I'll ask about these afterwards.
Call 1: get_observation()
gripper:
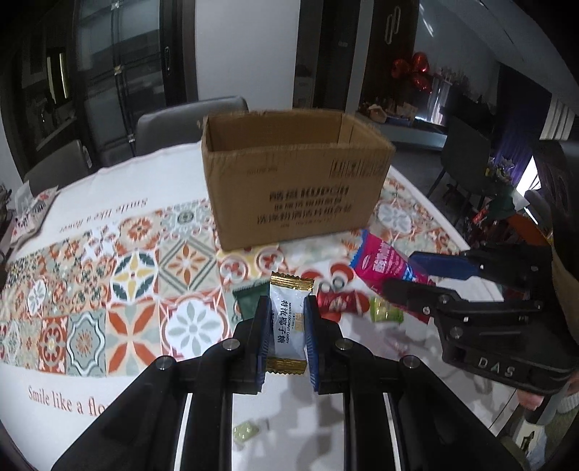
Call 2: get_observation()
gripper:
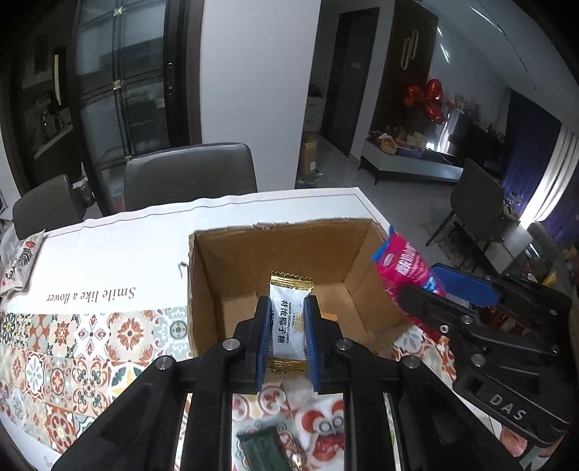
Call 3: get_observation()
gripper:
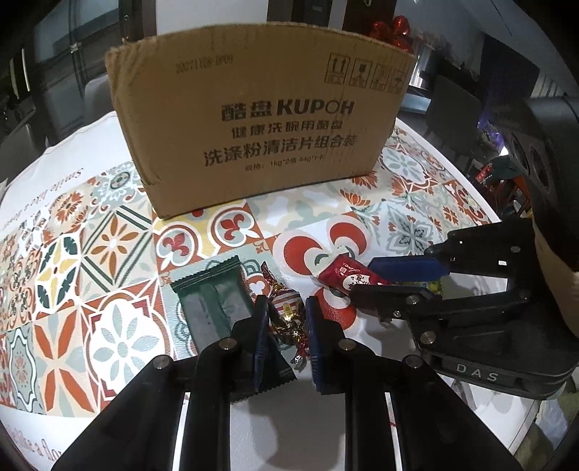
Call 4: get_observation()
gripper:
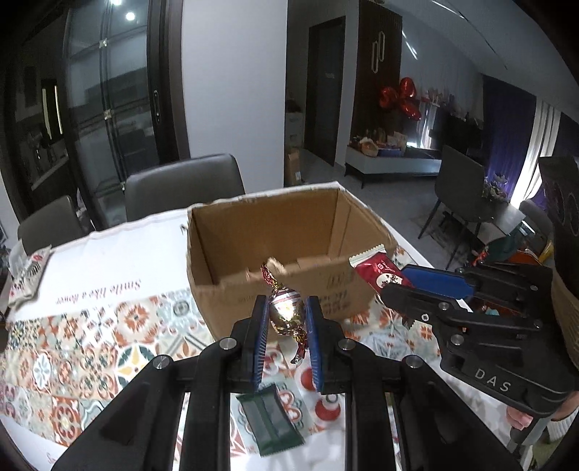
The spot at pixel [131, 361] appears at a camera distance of 24.9 centimetres.
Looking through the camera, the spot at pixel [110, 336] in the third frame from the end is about 26.1 centimetres away.
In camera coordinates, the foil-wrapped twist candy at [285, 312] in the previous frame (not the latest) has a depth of 12.3 centimetres.
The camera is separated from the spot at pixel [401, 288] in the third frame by 11.1 centimetres.
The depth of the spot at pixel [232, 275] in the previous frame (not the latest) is 14.9 centimetres.
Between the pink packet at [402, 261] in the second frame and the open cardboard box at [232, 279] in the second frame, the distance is 23.1 centimetres.
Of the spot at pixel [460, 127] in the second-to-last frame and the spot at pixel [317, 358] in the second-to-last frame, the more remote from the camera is the spot at pixel [460, 127] in the second-to-last frame.
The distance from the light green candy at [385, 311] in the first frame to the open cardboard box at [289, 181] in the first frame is 19.4 centimetres.
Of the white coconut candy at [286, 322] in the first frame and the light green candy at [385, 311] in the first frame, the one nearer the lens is the white coconut candy.
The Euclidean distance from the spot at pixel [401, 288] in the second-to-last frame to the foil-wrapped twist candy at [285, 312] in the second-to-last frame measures 6.8 centimetres.
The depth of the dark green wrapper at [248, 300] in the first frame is 25.2 centimetres.
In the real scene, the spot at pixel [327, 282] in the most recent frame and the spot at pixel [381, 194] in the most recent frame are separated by 232.5 centimetres, point to point.
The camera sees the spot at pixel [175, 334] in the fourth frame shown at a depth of 29.8 centimetres.
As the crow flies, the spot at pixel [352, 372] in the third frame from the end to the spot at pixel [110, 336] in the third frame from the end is 38.6 centimetres.
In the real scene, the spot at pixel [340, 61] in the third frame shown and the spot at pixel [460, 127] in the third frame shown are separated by 141.8 centimetres, point to point.
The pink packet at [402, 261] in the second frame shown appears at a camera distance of 13.1 centimetres.
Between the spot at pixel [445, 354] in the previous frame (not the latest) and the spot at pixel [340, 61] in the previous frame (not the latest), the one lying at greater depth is the spot at pixel [340, 61] in the previous frame (not the latest).
